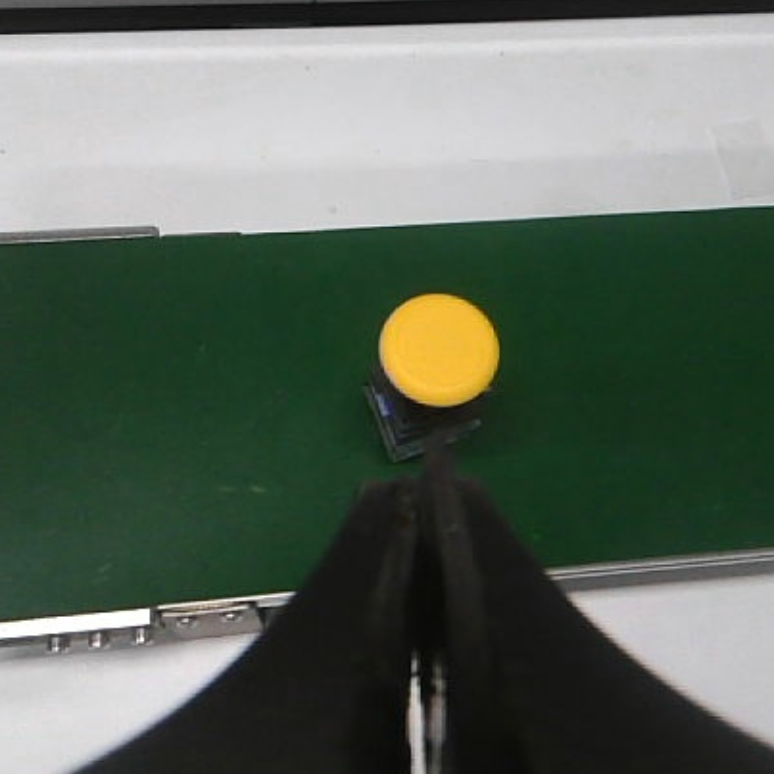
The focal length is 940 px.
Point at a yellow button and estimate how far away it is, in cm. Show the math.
Pixel: (438, 346)
Endpoints: (379, 350), (498, 350)
Apparent size = 498 - 379 = 119 px
Real size ≈ 4.0 cm
Depth = focal length * real size / apparent size = 940 * 4.0 / 119 = 31.6 cm
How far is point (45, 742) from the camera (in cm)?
37.1
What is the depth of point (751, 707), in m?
0.399
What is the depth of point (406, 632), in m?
0.088
